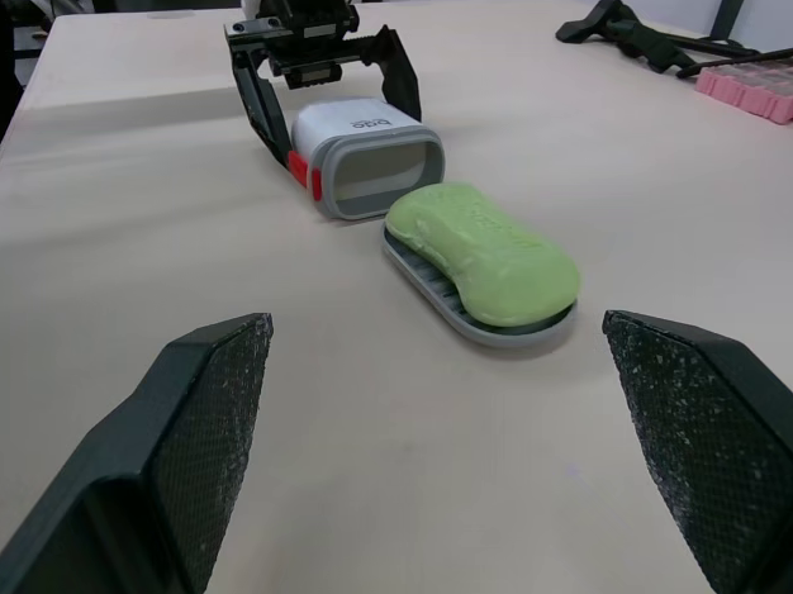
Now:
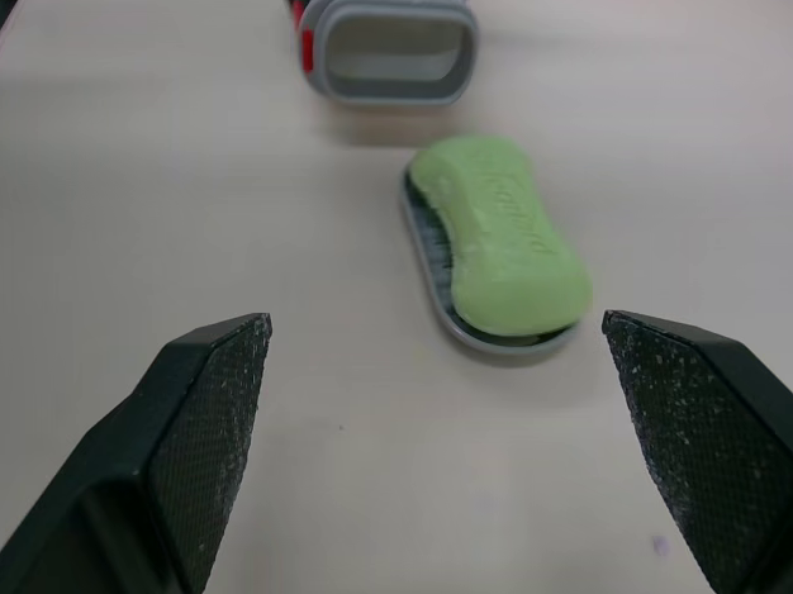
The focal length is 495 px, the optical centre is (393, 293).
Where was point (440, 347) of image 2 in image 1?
[450, 351]
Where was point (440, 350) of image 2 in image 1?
[451, 353]
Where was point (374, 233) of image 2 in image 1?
[357, 281]
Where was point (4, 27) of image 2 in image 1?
out of view
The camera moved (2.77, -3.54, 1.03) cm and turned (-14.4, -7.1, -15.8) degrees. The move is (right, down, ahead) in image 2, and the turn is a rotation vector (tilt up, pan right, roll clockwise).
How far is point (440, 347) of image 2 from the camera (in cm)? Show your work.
Same point in image 1: (450, 351)
Lens distortion: small
Without the rotation = (450, 351) rotated by (14.4, 7.1, 15.8) degrees = (512, 250)
Disparity in y = 250 - 347 = -97 px
Pixels from centre = 250 - 293 = -43 px
Depth = (focal length × move down - pixels from centre × move ahead) / disparity = (495 × (-3.54) - (-43) × 1.03) / (-97) = (-1752.3 - (-44.29)) / (-97) = -1708.01 / (-97) = 17.6 cm
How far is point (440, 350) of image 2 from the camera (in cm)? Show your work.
Same point in image 1: (451, 353)
Lens distortion: small
Without the rotation = (451, 353) rotated by (14.4, 7.1, 15.8) degrees = (512, 252)
Disparity in y = 252 - 350 = -98 px
Pixels from centre = 252 - 293 = -41 px
Depth = (focal length × move down - pixels from centre × move ahead) / disparity = (495 × (-3.54) - (-41) × 1.03) / (-98) = (-1752.3 - (-42.23)) / (-98) = -1710.07 / (-98) = 17.4 cm
